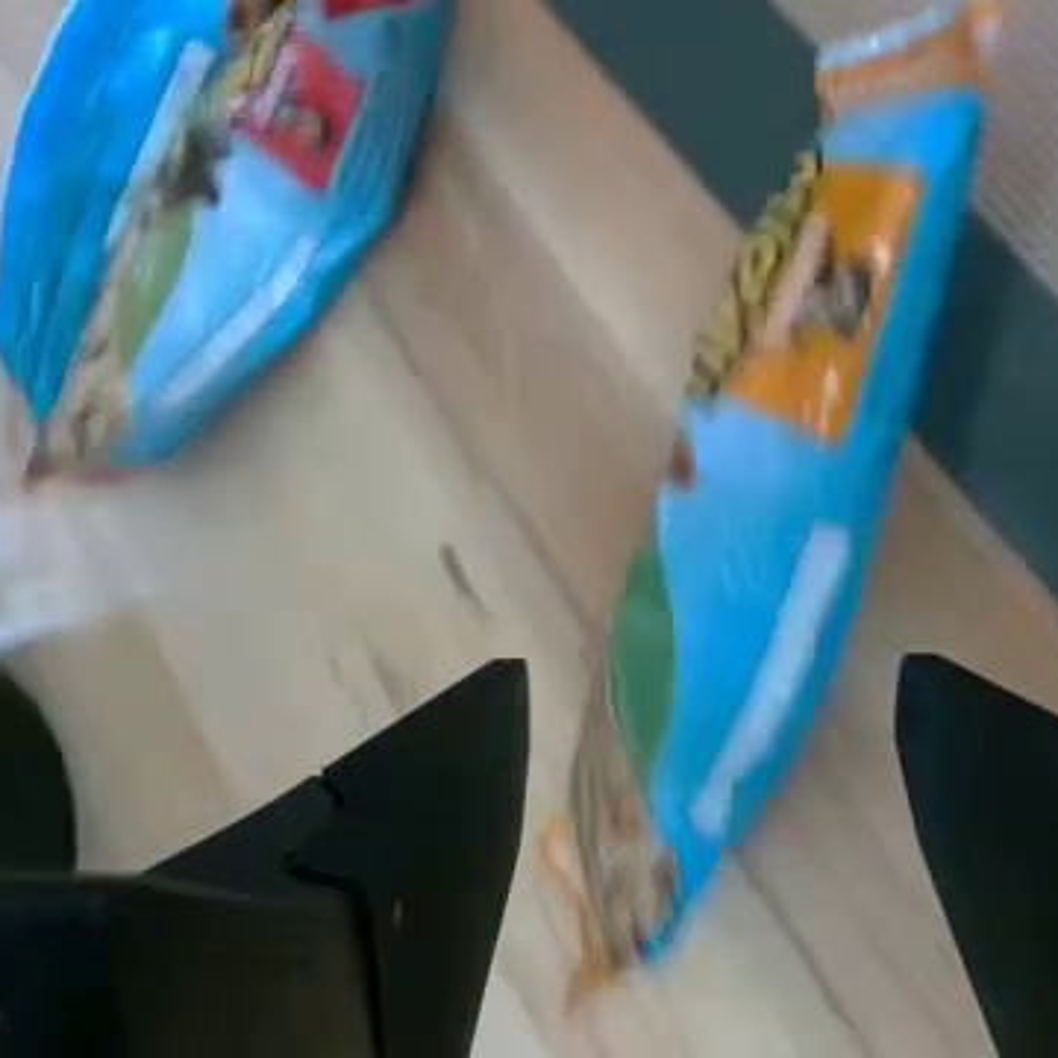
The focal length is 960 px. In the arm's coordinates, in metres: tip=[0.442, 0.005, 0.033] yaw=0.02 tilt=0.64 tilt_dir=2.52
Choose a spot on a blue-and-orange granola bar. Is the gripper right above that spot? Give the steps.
Blue-and-orange granola bar: pixel (768, 562)
Where the gripper would land: (760, 690)
Offset right in the picture ≈ 0.003 m
Offset up in the picture ≈ 0.016 m
Picture right, in the arm's axes = (cos(yaw), sin(yaw)) = (cos(0.02), sin(0.02)) = (1.000, 0.020)
Picture up, in the arm's axes = (-sin(yaw), cos(yaw)) = (-0.020, 1.000)
Move = offset right * picture right + offset up * picture up = 0.003 * (1.000, 0.020) + 0.016 * (-0.020, 1.000) = (0.003, 0.016) m
New position = tip + move = (0.442, 0.005) + (0.003, 0.016) = (0.445, 0.021) m
Length of the move = sqrt(0.003^2 + 0.016^2) = 0.016 m
Lined up (within 0.02 m)? 0.016 < 0.02, so yes
